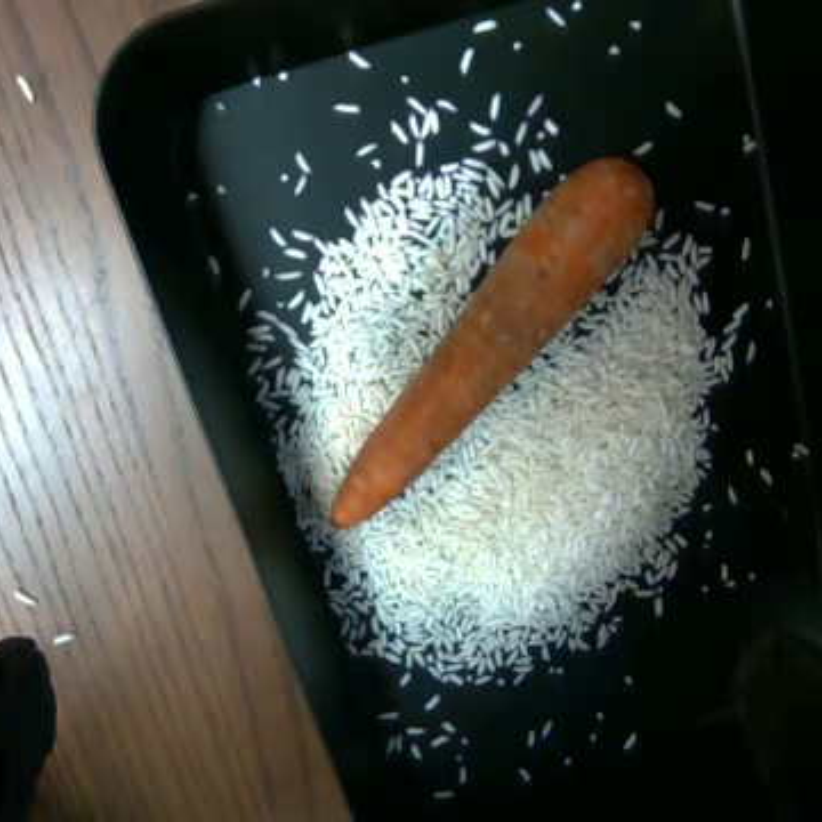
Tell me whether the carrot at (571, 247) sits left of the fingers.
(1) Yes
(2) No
(2)
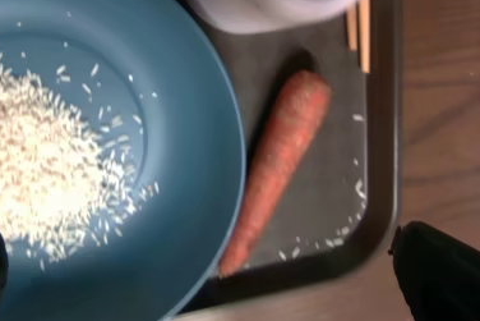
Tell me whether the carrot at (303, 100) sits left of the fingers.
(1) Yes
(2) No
(2)
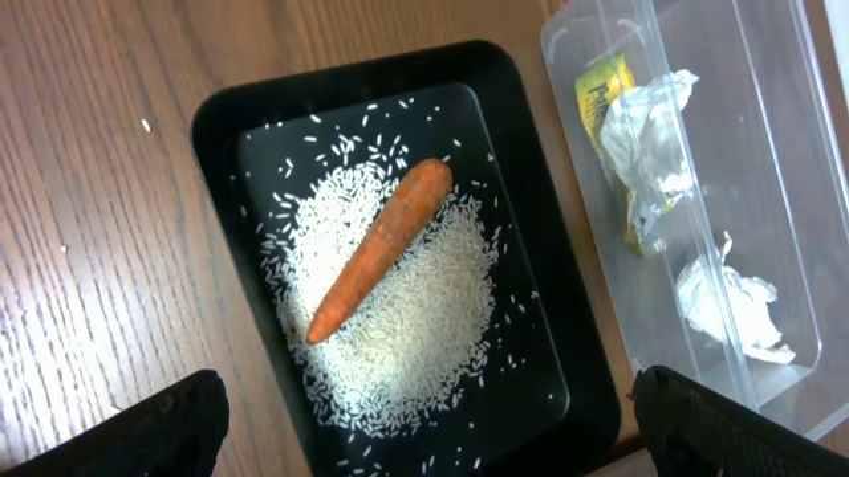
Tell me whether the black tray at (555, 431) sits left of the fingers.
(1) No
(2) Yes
(1)
